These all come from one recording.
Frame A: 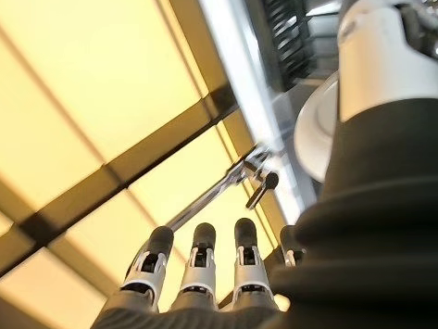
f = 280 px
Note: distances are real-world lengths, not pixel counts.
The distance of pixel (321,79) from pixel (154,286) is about 462 mm.
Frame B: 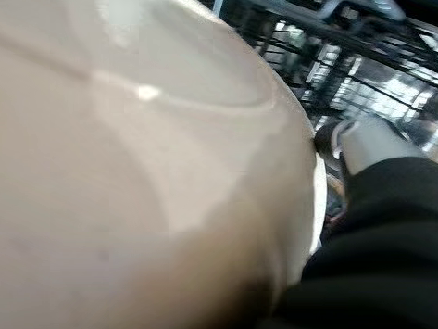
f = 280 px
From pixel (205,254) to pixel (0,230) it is 37 mm.
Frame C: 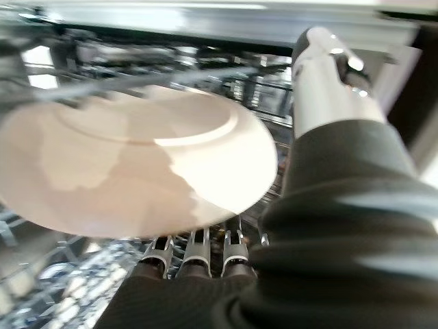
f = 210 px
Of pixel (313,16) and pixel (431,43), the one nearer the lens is pixel (431,43).
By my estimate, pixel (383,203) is 43 mm from the camera.
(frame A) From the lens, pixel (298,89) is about 481 mm away.
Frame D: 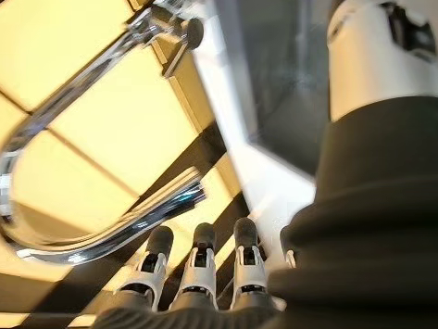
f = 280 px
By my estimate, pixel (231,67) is 512 mm from the camera.
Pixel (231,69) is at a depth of 514 mm.
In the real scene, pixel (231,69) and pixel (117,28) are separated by 200 mm, point to point.
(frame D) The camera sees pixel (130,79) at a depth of 517 mm.
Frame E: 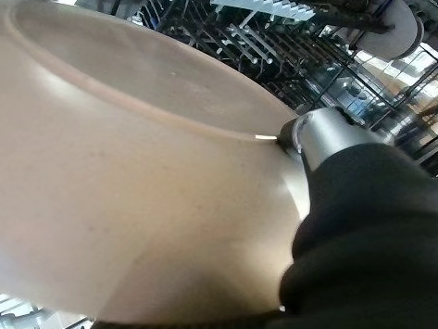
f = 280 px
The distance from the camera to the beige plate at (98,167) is 85 mm.
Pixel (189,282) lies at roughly 78 mm from the camera.
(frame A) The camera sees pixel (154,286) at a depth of 94 mm.
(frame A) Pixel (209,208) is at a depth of 693 mm.
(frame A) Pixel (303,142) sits 363 mm from the camera.
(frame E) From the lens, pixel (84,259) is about 74 mm away.
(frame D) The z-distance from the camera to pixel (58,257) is 282 mm.
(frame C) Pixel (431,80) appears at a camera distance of 105 mm.
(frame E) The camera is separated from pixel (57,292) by 73 mm.
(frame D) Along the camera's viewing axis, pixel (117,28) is 434 mm out.
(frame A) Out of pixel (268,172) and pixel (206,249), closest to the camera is pixel (206,249).
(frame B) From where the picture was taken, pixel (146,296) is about 54 mm away.
